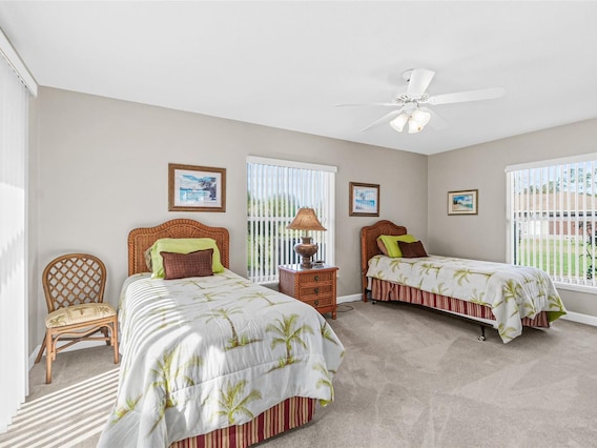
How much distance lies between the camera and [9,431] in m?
1.96

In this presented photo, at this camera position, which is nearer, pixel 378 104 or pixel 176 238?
pixel 378 104

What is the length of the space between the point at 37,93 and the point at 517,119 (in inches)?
201

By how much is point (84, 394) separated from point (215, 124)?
2.93 meters

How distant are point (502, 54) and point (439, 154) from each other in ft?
11.2

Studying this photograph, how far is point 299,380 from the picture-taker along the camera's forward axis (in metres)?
1.82

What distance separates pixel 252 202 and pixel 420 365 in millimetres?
2684

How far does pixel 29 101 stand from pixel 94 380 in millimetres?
2394

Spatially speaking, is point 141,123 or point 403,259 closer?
point 141,123

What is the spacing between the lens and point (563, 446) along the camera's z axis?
5.59 feet

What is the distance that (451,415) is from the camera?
6.55 ft

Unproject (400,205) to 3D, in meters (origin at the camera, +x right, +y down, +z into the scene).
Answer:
(1.81, -0.32, 5.42)

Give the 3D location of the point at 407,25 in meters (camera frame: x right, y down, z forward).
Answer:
(0.70, -1.28, 1.98)

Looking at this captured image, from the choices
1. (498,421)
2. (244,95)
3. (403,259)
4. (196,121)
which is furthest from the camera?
(403,259)

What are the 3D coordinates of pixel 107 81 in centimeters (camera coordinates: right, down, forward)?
(-172, -129, 290)

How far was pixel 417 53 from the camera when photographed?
2.29m

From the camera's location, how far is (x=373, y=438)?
180 centimetres

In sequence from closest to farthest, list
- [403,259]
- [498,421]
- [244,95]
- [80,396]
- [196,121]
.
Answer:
1. [498,421]
2. [80,396]
3. [244,95]
4. [196,121]
5. [403,259]

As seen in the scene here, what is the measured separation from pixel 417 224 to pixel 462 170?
1.18m

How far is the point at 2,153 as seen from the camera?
6.73 feet

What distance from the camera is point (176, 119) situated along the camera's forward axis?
3612mm

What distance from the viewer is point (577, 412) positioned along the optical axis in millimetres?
1991
